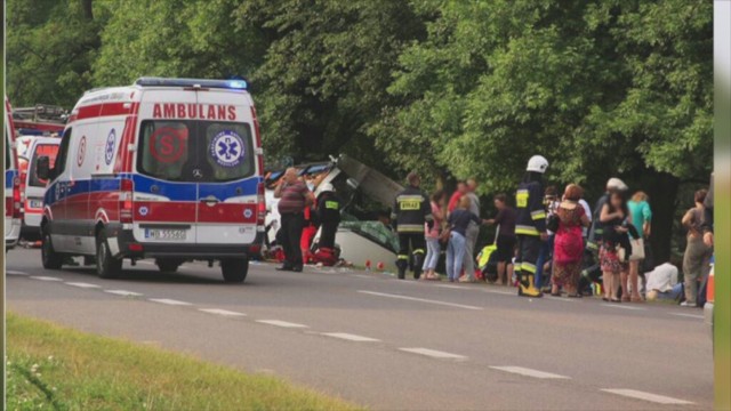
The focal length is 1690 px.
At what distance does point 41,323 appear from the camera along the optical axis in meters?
13.6

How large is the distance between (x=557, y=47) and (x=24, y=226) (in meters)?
13.0

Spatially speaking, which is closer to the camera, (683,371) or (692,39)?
(683,371)

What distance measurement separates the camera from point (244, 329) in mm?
15195

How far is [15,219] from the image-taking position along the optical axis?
22.9m

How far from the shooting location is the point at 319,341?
14031 mm

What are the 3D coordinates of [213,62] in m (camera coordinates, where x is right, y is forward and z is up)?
(-4.60, 50.97, 4.33)

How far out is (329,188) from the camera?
37.6 m

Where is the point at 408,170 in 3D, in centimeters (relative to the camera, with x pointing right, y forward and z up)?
(108, 4272, 88)

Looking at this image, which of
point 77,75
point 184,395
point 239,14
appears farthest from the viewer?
point 77,75

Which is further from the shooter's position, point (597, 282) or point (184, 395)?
point (597, 282)

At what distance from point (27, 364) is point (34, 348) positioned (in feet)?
5.78

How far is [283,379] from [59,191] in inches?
597

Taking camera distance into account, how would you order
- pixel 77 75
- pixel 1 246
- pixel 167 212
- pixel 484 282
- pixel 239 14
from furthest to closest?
pixel 77 75 > pixel 239 14 > pixel 484 282 > pixel 167 212 > pixel 1 246

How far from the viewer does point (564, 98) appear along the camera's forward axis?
1318 inches

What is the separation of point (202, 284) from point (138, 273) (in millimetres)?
3082

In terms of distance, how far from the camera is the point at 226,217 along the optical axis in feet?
74.2

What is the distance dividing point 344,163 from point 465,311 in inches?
846

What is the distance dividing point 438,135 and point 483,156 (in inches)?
98.5

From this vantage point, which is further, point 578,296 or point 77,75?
point 77,75

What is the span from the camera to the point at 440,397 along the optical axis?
9977mm

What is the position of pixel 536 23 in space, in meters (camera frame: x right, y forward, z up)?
(3.55, 35.16, 3.79)

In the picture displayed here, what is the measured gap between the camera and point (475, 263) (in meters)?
35.9
